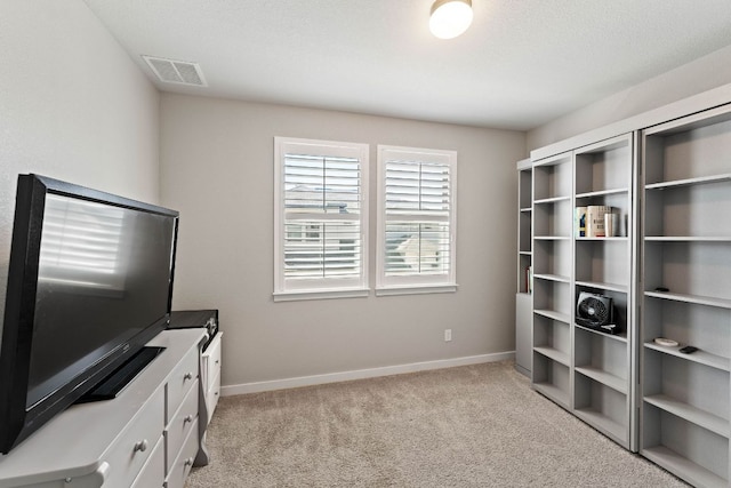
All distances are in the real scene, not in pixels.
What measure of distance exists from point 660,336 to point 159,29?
3.70m

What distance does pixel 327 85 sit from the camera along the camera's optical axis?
2688 mm

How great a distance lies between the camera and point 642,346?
224cm

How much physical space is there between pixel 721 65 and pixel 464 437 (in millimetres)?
2923

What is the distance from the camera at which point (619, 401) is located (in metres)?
2.52

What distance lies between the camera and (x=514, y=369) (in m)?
3.57

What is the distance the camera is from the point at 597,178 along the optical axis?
277 centimetres

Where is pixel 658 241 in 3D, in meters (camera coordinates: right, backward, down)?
(1.94, -2.26, -0.02)

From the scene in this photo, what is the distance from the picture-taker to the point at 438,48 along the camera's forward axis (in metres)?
2.18

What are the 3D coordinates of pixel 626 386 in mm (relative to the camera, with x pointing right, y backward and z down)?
(1772, -2322, 969)

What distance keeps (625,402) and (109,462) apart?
10.00 ft

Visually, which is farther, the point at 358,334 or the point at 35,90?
the point at 358,334

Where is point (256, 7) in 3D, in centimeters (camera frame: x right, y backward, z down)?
(-57, -179, -124)

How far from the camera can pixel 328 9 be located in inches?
71.2

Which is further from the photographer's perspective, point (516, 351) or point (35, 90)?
point (516, 351)

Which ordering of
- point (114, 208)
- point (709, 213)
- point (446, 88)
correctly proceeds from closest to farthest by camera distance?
1. point (114, 208)
2. point (709, 213)
3. point (446, 88)

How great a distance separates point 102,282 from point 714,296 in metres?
3.22

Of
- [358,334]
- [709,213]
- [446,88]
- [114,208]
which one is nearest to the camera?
[114,208]

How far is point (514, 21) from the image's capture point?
74.4 inches

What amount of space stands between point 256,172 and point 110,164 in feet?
3.78

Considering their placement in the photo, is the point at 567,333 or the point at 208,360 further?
the point at 567,333

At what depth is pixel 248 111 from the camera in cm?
300

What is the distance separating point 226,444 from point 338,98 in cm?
276
